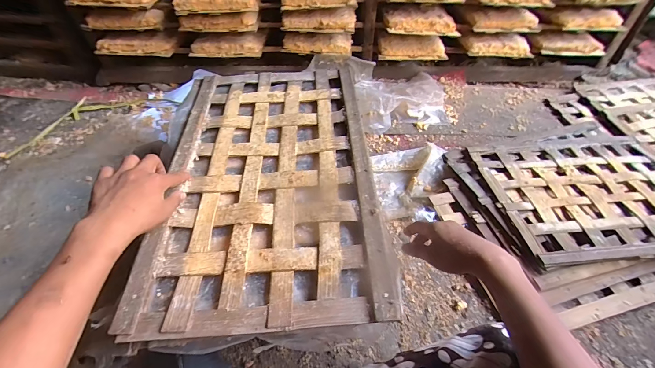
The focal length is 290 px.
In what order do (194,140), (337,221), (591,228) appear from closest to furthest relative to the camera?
(337,221) < (194,140) < (591,228)

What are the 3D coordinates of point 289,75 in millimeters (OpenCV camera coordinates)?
(-85, -246, 664)

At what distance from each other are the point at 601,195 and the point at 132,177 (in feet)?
3.195

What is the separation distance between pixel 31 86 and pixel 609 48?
84.50 inches

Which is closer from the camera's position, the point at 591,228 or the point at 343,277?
the point at 343,277

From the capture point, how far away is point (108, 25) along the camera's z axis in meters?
0.854

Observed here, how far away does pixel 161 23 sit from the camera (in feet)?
2.839

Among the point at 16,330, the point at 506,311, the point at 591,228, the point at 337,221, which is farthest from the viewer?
the point at 591,228

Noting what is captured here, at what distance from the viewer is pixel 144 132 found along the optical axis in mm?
894

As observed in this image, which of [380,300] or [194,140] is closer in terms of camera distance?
[380,300]

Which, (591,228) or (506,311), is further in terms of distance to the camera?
(591,228)

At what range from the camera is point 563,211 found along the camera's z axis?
0.671m

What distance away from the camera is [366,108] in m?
0.907

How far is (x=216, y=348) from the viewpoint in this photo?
377 millimetres

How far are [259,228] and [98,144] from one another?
0.692 meters

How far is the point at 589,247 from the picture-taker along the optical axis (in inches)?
23.79

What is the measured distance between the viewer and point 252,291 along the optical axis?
1.226 feet

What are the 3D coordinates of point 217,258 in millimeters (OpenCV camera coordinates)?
(-147, 100, 395)

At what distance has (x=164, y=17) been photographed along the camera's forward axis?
0.881m

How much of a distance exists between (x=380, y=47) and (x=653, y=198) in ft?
2.729

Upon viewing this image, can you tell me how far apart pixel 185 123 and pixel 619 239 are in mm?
912

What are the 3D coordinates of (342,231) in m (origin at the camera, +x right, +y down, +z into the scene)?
(0.021, 0.067, 0.415)

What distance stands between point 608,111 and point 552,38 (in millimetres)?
341
